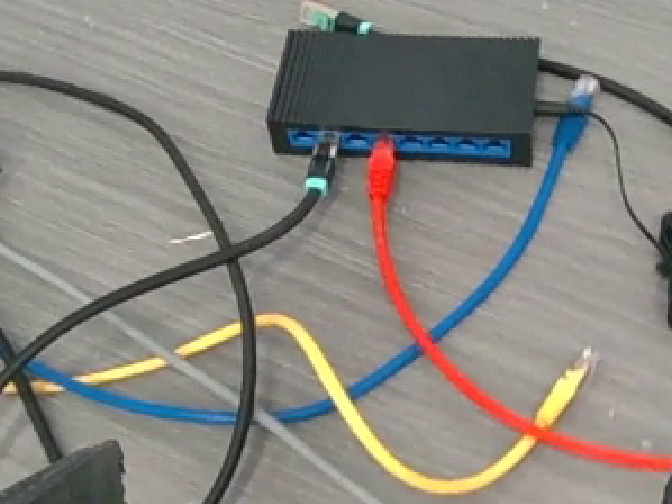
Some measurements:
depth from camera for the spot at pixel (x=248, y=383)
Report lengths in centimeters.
45.8 cm.
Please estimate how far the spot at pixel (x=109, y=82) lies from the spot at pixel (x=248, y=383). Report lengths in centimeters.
23.1 cm.
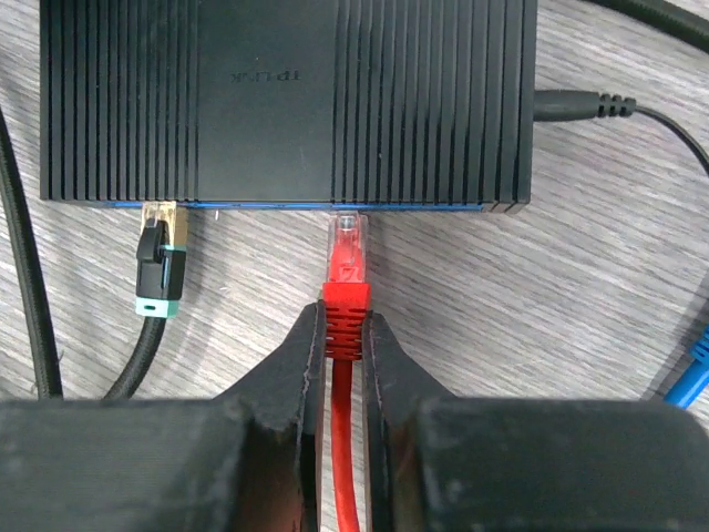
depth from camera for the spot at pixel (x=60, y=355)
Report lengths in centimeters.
17.3 cm.
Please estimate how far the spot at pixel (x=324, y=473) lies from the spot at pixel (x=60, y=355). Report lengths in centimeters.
10.5 cm.
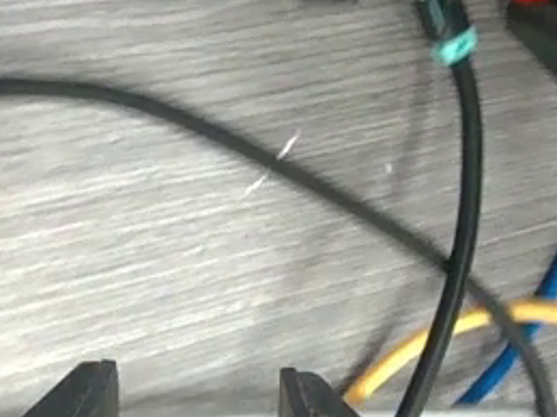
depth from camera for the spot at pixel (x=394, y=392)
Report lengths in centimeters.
32.8 cm.
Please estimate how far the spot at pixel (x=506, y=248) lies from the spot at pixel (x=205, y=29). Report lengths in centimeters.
14.2 cm.
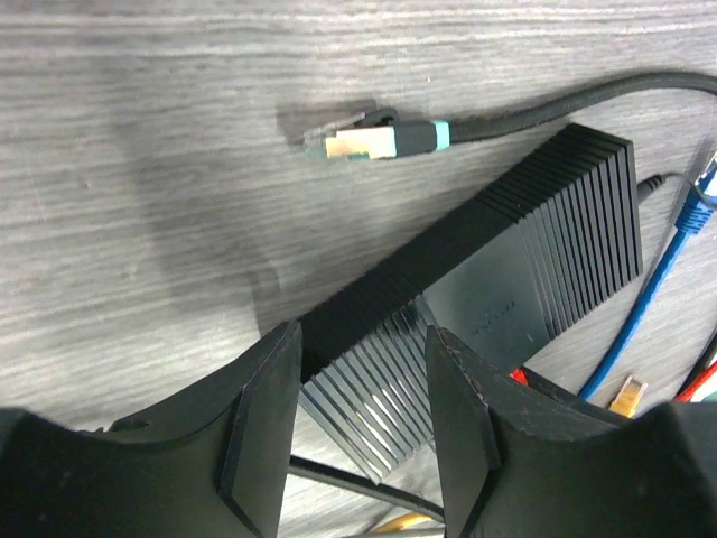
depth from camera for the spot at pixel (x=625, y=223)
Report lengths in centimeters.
18.0 cm.
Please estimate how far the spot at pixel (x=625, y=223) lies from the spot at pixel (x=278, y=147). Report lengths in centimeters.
13.2 cm.
